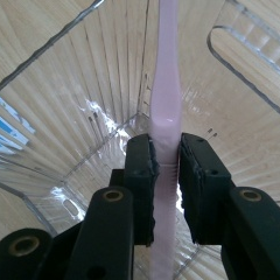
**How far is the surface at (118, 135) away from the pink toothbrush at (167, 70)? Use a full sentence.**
As the crow flies, the surface at (118, 135) to the pink toothbrush at (167, 70) is 99 millimeters.

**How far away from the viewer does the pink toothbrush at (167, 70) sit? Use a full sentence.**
The pink toothbrush at (167, 70) lies at roughly 91 millimeters from the camera.

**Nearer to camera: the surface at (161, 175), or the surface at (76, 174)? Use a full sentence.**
Between the surface at (161, 175) and the surface at (76, 174), the one closer to the camera is the surface at (161, 175).

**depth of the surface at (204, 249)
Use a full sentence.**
By my estimate, the surface at (204, 249) is 165 millimeters from the camera.

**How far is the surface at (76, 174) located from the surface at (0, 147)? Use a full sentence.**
Measured in 3D, the distance from the surface at (76, 174) to the surface at (0, 147) is 87 millimeters.

